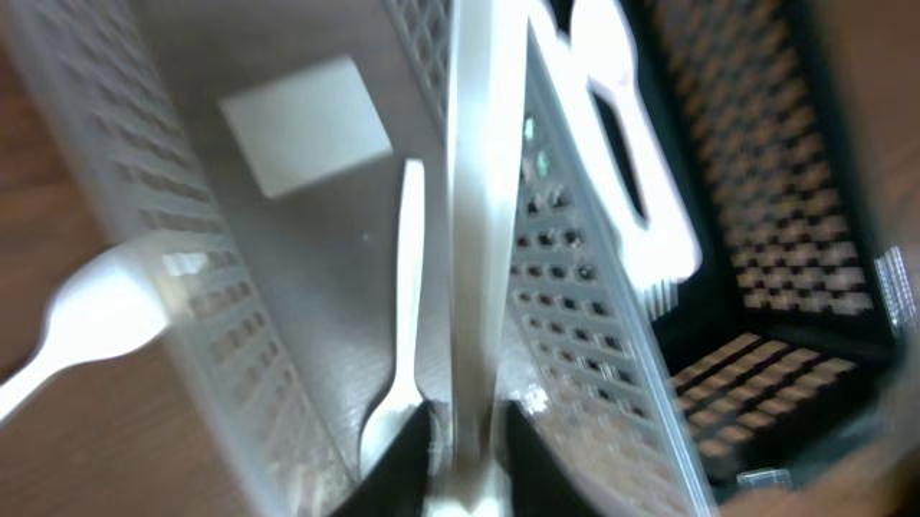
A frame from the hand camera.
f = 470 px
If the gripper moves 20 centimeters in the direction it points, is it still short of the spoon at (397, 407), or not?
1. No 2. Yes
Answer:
1
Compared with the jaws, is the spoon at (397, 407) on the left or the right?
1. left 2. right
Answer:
1
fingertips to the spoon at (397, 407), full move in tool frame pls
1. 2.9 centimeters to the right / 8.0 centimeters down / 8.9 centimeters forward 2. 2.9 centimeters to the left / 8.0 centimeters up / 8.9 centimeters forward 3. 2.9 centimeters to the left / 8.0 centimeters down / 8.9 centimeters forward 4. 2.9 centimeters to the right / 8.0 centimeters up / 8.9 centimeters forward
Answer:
3
